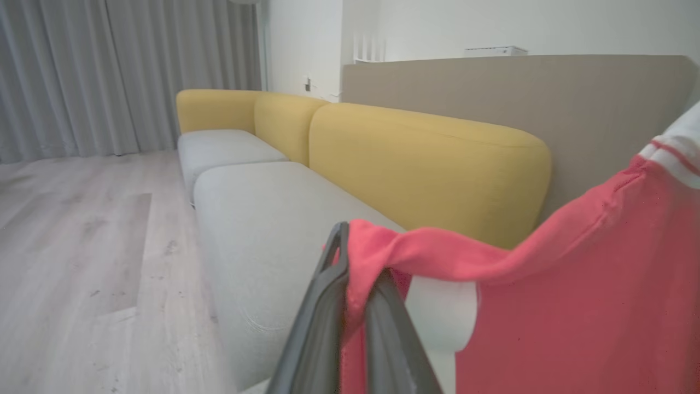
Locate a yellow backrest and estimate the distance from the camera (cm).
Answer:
(426,158), 82.6 cm

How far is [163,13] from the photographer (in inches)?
100.40

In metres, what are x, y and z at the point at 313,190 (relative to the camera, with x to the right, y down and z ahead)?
(-0.153, -0.078, 1.080)

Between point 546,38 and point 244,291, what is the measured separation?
1.332m

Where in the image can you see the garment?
(574, 307)

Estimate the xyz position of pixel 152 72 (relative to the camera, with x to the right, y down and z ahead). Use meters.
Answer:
(-2.067, -1.437, 2.686)

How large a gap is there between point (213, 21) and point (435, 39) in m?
2.669

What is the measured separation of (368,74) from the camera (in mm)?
1469

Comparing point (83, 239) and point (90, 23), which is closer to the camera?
point (83, 239)

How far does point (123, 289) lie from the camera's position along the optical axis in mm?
1012

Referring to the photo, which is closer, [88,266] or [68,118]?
[88,266]

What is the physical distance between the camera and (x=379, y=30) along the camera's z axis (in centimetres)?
170.1

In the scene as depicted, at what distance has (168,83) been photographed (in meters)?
2.795

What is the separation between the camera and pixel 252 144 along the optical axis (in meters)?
1.883

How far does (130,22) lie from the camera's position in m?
2.436

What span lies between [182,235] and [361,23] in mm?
1635

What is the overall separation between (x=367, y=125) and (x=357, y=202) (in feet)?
1.055

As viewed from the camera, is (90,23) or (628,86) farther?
(90,23)

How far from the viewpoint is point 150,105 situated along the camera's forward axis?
277.6 centimetres
